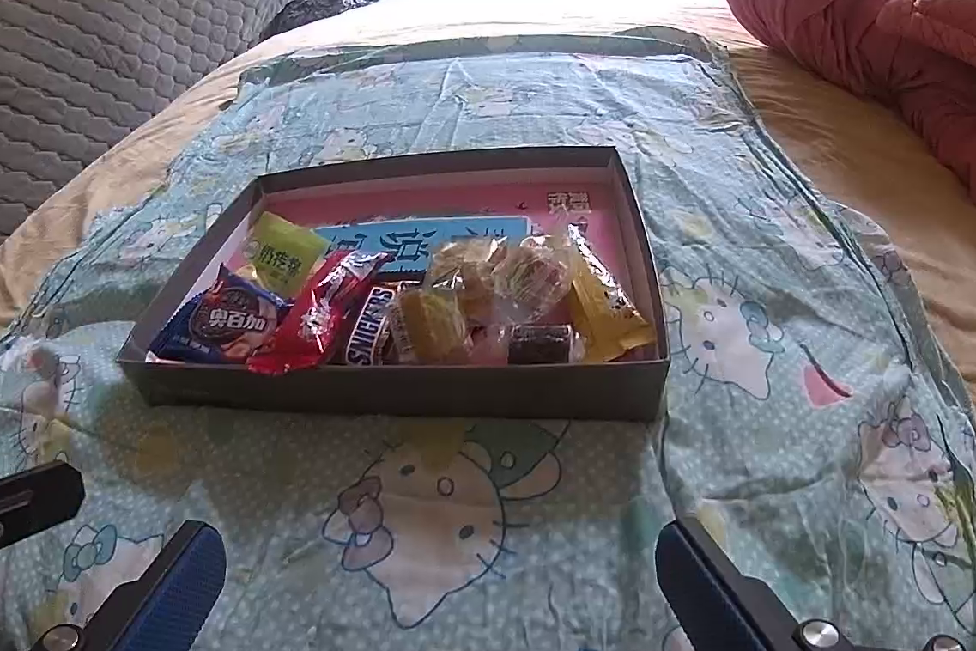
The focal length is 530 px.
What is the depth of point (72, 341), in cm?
34.7
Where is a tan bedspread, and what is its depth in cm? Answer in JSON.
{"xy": [824, 126], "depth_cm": 42.3}
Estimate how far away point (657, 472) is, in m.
0.21
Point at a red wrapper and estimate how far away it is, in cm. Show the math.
Pixel: (332, 293)
Edge pixels: (298, 295), (342, 328)
Apparent size = √((342 - 298)² + (328 - 295)²) = 55 px
Physical size ≈ 2.9 cm
Depth = focal length × physical size / apparent size = 530 × 2.9 / 55 = 27.9 cm
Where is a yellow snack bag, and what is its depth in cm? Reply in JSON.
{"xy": [280, 250], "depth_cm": 31.5}
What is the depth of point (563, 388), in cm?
22.6
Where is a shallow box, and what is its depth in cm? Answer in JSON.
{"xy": [585, 184], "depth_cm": 37.3}
